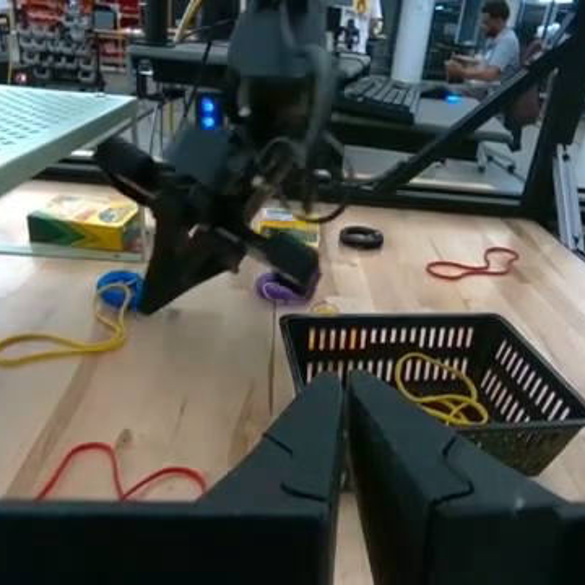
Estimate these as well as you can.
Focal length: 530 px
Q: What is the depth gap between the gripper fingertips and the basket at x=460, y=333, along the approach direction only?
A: roughly 23.8cm
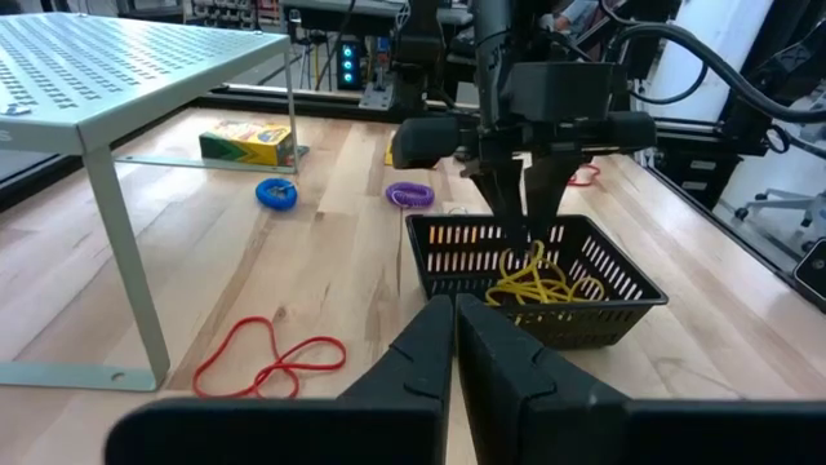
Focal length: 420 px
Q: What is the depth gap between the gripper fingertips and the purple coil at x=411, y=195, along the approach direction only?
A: roughly 36.7cm
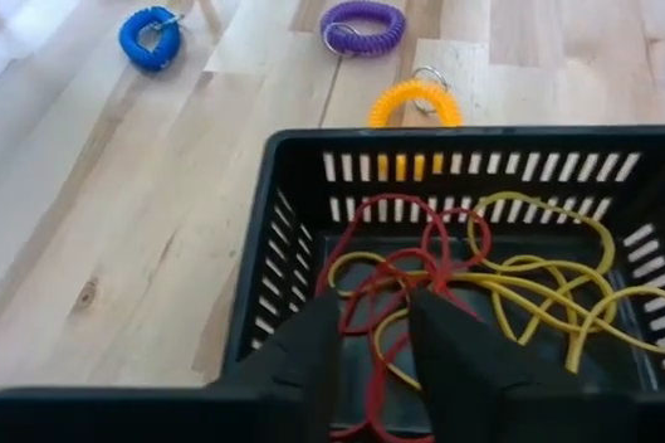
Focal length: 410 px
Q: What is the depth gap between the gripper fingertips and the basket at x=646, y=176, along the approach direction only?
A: roughly 5.2cm
